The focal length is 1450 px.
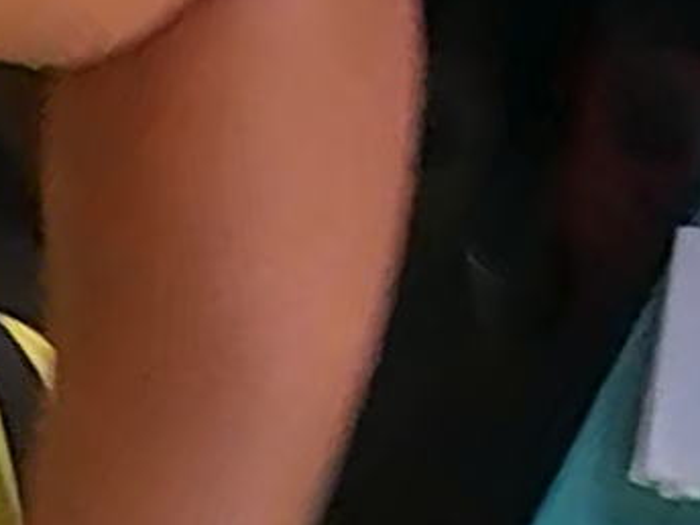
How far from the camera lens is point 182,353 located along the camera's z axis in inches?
12.15

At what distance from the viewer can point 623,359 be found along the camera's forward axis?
1.834ft

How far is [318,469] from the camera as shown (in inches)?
12.41

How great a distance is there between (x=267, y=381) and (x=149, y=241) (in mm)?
38

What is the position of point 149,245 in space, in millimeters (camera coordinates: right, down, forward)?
(-42, -3, 312)

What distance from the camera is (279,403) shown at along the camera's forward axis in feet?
1.02

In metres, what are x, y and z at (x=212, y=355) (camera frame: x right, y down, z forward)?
(-0.028, 0.020, 0.308)

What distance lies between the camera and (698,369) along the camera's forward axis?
0.55 m

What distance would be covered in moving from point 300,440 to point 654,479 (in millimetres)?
266

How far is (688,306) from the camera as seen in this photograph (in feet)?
1.82

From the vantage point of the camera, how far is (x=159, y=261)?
0.31 metres

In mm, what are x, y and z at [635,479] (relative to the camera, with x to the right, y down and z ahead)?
(110, 83, 546)

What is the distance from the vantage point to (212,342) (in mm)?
309

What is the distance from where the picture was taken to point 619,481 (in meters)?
0.55
